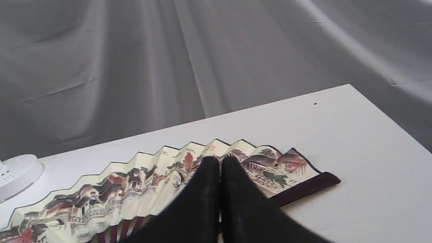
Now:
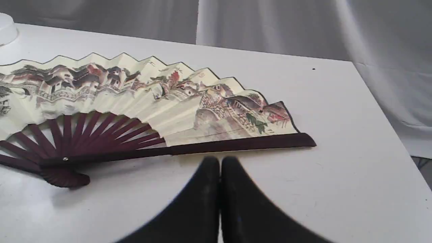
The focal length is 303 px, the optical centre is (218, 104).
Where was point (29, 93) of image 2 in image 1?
[63, 222]
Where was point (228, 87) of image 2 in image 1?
[240, 151]
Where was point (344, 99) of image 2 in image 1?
[354, 123]
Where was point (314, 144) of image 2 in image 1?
[338, 181]
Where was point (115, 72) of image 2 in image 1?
[134, 174]
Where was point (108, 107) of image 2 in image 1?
[135, 211]
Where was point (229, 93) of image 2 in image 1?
[242, 157]
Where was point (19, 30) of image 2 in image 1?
[44, 164]
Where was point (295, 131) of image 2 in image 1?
[317, 172]
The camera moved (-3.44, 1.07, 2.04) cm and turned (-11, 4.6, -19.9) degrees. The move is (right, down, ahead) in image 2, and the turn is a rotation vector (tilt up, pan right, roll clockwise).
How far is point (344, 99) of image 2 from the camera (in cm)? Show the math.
Same point in image 1: (354, 123)
Lens distortion: small
Without the rotation = (354, 123) rotated by (11, -4.6, 19.9) degrees = (321, 106)
Parallax in x = 321 − 344 = -23 px
Pixels from centre = 321 − 218 = 103 px
Depth = (focal length × move right − pixels from centre × move ahead) ÷ parallax = (303 × (-3.44) − 103 × 2.04) ÷ (-23) = (-1042.32 − 210.12) ÷ (-23) = -1252.44 ÷ (-23) = 54.5 cm
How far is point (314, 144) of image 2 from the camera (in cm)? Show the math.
Same point in image 1: (338, 181)
Lens distortion: small
Without the rotation = (338, 181) rotated by (11, -4.6, 19.9) degrees = (286, 151)
Parallax in x = 286 − 314 = -28 px
Pixels from centre = 286 − 218 = 68 px
Depth = (focal length × move right − pixels from centre × move ahead) ÷ parallax = (303 × (-3.44) − 68 × 2.04) ÷ (-28) = (-1042.32 − 138.72) ÷ (-28) = -1181.04 ÷ (-28) = 42.2 cm
